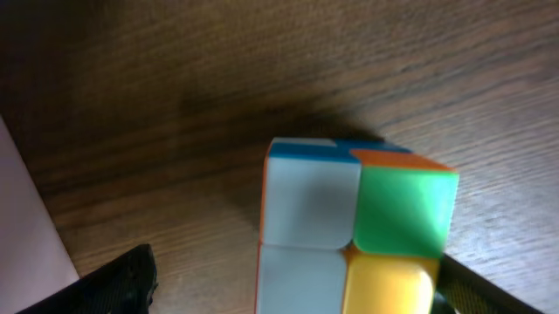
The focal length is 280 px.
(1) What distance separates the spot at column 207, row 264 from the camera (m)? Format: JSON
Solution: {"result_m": 0.135}
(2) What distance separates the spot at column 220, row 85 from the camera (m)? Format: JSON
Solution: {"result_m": 0.119}
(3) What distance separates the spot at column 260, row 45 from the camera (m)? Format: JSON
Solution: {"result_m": 0.116}
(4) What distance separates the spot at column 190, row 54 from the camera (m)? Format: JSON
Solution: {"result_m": 0.118}
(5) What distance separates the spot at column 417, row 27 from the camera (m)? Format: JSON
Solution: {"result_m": 0.111}
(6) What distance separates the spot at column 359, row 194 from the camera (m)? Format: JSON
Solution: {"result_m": 0.077}
